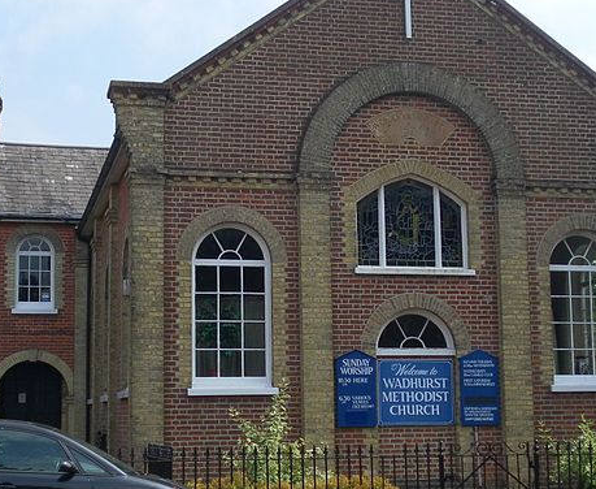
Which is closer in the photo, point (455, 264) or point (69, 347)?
point (455, 264)

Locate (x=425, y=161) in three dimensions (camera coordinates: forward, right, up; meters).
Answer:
(17.76, 2.05, 1.33)

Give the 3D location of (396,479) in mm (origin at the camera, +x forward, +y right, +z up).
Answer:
(16678, 1492, -3551)

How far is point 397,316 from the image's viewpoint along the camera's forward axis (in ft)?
56.8

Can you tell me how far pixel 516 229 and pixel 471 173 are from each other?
3.77 feet

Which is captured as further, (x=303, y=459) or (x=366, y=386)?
(x=366, y=386)

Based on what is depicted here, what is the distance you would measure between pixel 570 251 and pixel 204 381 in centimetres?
652

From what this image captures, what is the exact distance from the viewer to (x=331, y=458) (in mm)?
16307

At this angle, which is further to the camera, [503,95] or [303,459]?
[503,95]

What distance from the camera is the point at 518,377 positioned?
17420 mm

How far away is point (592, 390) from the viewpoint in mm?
17817

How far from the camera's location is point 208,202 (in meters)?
16.9

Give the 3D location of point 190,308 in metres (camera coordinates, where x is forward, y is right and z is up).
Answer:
(16.60, -1.64, -0.98)

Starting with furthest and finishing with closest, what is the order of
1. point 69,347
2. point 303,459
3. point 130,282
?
1. point 69,347
2. point 130,282
3. point 303,459

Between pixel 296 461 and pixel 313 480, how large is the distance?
50.9 inches

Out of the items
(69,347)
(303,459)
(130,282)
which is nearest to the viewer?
(303,459)

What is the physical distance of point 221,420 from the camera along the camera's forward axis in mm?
16470

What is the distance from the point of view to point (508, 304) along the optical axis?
17.6 meters

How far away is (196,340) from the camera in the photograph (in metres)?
16.8

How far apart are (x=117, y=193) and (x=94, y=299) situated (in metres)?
6.31

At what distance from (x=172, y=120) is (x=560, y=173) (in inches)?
255

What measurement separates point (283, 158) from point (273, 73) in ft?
4.52

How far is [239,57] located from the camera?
17331mm
